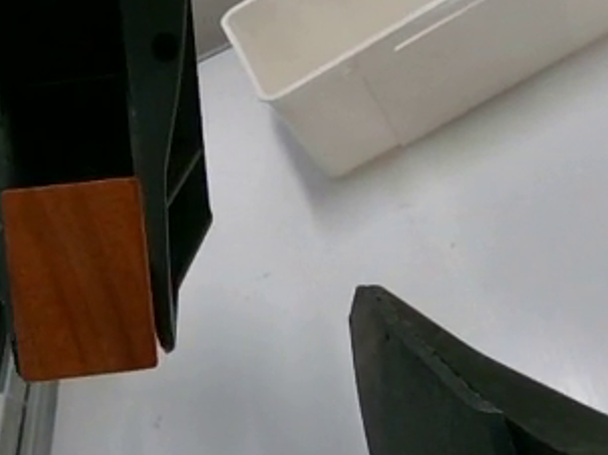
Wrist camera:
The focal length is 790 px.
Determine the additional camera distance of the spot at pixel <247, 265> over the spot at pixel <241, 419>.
About 84 mm

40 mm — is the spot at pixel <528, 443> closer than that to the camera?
Nope

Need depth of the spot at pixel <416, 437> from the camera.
About 110 mm

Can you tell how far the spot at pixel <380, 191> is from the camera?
About 549 mm

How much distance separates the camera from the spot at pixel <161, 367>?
About 526 mm

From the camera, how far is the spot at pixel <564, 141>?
About 511 mm

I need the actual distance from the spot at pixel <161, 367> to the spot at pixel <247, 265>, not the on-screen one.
About 93 mm

